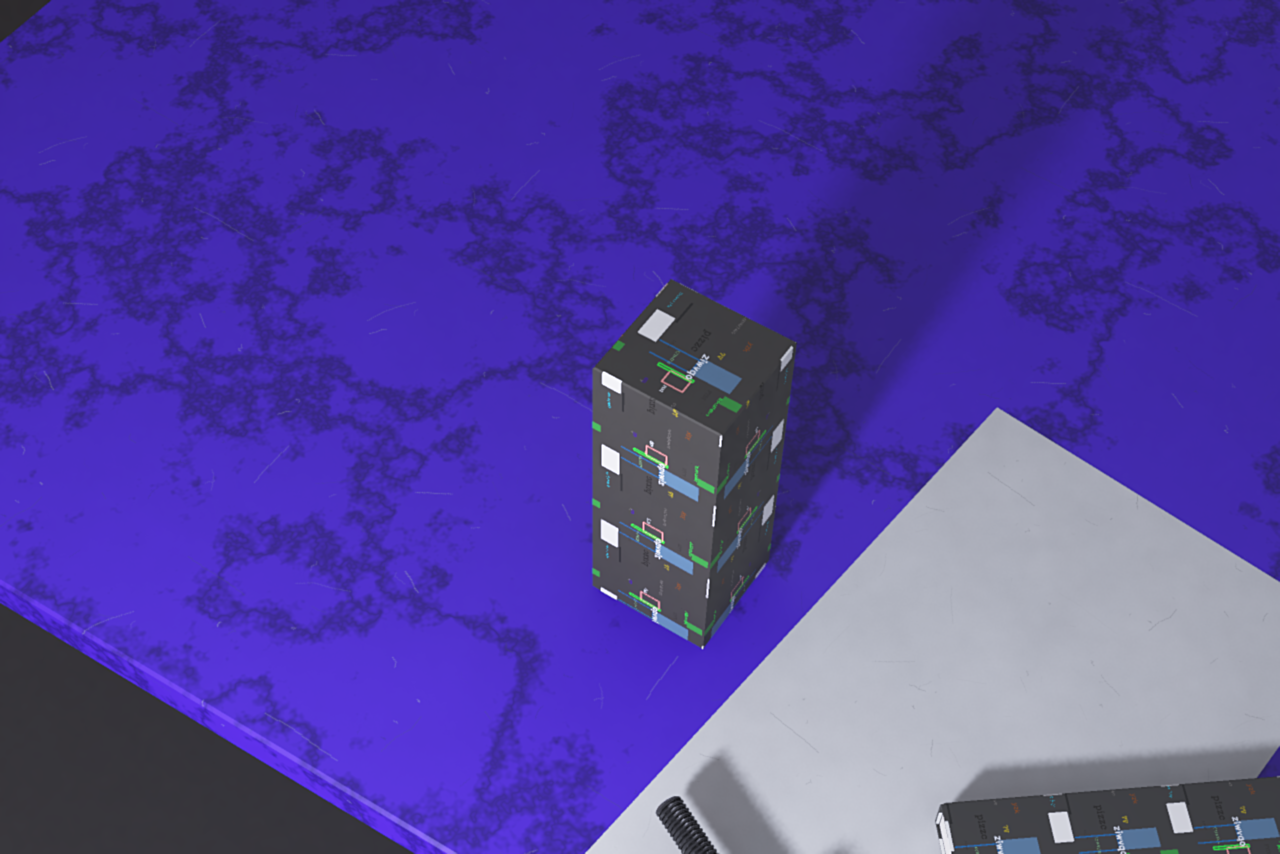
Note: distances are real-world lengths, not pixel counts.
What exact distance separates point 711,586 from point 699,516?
0.063m

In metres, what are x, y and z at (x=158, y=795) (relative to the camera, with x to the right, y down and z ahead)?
(-0.475, 0.363, 1.972)

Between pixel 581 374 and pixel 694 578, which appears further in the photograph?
pixel 581 374

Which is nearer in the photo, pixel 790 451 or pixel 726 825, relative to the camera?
pixel 726 825

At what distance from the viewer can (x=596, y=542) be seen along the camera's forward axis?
1.085m

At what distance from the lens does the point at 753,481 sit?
1.029 m

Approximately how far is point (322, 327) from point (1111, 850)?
56.0cm

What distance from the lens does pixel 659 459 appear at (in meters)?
0.989

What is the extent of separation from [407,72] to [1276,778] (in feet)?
2.394

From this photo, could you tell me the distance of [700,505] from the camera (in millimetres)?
997

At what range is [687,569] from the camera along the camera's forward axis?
104.9 centimetres

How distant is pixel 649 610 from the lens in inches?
43.47

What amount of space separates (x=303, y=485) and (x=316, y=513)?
0.022 m

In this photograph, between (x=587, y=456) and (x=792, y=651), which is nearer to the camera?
(x=792, y=651)

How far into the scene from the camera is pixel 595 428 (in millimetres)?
1004

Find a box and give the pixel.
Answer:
(687, 459)

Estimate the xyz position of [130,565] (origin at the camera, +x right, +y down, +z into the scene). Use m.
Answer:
(-0.287, 0.078, 1.126)

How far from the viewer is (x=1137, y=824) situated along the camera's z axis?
101.8cm
